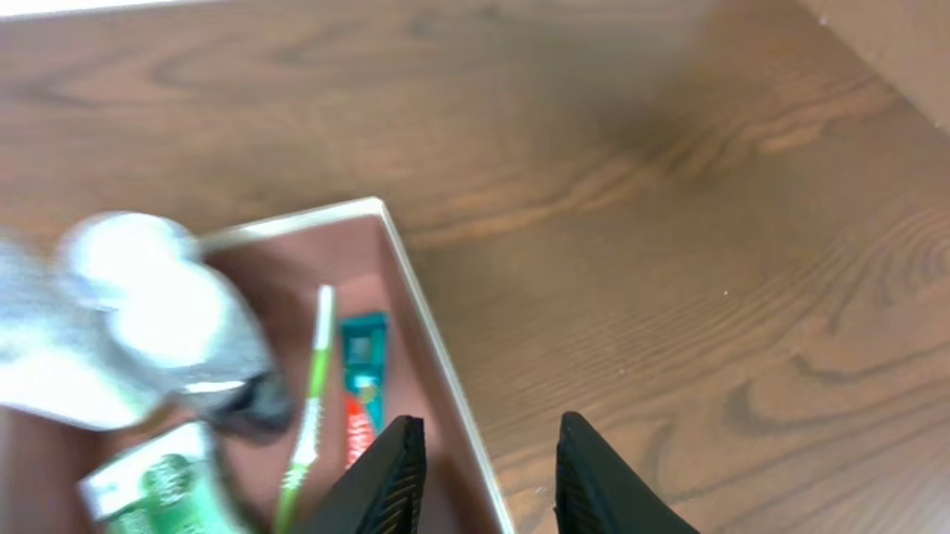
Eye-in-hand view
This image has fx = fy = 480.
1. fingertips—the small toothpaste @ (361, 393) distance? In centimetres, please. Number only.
22.3
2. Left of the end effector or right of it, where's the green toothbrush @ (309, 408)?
left
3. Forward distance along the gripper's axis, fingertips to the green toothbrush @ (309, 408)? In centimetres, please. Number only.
16.1
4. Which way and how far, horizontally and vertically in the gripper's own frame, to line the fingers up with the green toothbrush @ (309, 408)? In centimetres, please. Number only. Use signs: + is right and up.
[-10.6, -13.9]
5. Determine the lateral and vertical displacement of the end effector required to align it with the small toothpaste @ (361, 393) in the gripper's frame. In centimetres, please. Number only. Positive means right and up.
[-7.3, -13.1]
